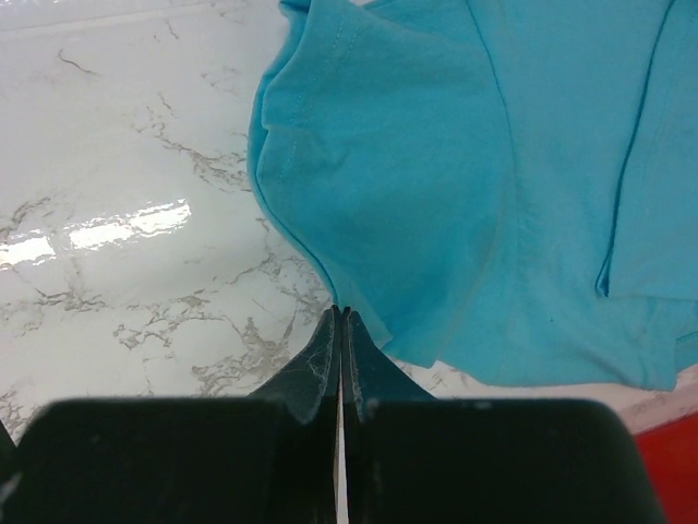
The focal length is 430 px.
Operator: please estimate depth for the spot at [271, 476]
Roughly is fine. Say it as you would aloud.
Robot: three centimetres
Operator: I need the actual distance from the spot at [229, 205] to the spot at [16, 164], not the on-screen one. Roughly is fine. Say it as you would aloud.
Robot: eight centimetres
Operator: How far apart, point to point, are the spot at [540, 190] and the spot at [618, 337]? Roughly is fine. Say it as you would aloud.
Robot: twelve centimetres
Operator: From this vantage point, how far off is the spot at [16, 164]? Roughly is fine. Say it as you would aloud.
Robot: sixteen centimetres
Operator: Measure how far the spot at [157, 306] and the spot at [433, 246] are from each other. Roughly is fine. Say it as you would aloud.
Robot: thirteen centimetres
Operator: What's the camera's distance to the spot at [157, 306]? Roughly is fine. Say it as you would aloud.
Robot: eighteen centimetres
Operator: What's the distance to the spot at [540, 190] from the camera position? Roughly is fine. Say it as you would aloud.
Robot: twenty-one centimetres
